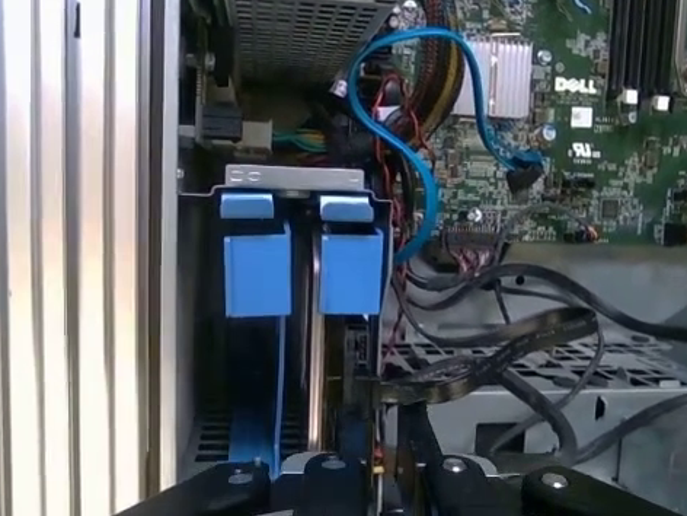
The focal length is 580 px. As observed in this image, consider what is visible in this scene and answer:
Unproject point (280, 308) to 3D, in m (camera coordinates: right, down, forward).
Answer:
(-0.020, 0.016, 0.185)

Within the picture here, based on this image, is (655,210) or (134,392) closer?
(134,392)

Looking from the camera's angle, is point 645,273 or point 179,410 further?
point 645,273

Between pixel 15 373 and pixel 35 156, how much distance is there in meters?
0.121

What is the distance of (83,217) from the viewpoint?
31.8 centimetres

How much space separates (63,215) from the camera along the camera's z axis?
1.035ft

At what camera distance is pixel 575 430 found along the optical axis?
0.890ft

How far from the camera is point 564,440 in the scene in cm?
26.8

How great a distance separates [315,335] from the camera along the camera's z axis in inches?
7.66

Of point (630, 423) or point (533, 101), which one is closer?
point (630, 423)

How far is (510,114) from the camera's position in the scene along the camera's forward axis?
12.79 inches

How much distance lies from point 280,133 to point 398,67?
0.328 feet

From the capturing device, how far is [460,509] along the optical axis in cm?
9.5

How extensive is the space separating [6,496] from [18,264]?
13.2 cm

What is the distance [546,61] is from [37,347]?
331 millimetres

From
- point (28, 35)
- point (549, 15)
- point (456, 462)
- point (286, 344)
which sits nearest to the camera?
point (456, 462)

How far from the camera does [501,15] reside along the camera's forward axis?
1.054 ft

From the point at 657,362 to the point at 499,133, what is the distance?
153mm

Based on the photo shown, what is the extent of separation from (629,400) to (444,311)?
0.110 meters

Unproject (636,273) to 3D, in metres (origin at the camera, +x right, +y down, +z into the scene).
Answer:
(0.187, 0.010, 0.369)

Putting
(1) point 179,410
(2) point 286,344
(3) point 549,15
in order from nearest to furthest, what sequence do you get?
(1) point 179,410, (2) point 286,344, (3) point 549,15

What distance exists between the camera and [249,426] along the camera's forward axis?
259mm

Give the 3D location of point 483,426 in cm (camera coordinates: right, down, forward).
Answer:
(6.4, 7.6, 26.3)
